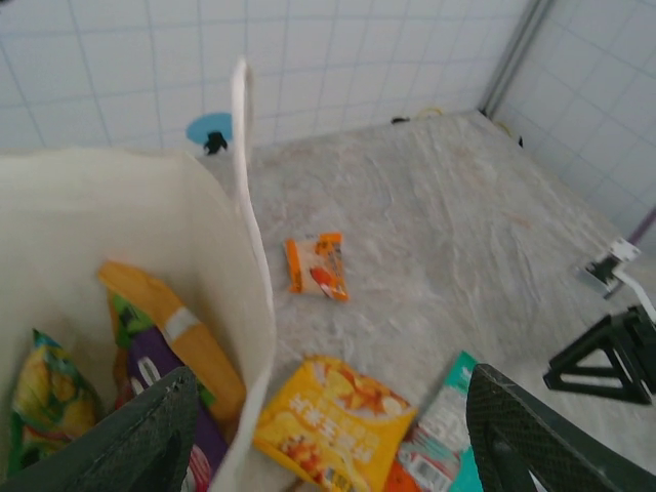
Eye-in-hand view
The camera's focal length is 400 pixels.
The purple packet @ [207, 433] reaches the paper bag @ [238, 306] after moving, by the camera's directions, 0.021 meters to the right, 0.084 meters up and 0.002 meters back.
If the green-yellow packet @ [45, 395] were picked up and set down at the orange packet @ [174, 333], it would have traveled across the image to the right.
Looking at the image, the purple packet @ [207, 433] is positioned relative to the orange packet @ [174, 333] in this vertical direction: down.
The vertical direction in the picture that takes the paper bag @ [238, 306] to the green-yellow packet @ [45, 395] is down.
